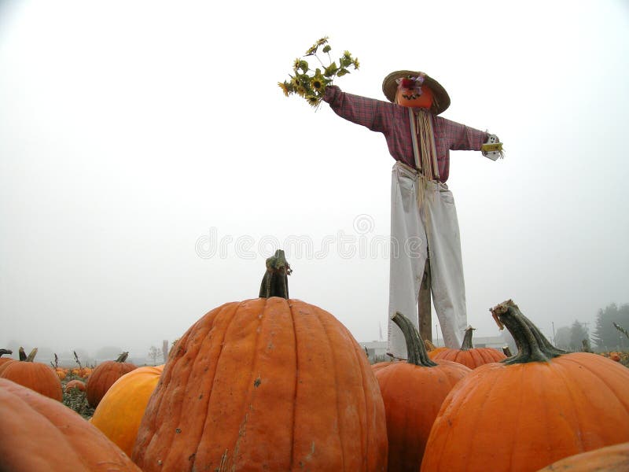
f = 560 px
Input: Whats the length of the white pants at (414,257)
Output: It's 0.97 m long.
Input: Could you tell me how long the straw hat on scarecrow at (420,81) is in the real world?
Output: Around 0.40 m, longest side.
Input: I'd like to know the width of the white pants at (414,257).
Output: About 0.37 m across.
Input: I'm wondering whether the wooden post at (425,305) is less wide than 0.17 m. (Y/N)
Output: Y
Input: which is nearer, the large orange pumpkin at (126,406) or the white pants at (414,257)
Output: It's the large orange pumpkin.
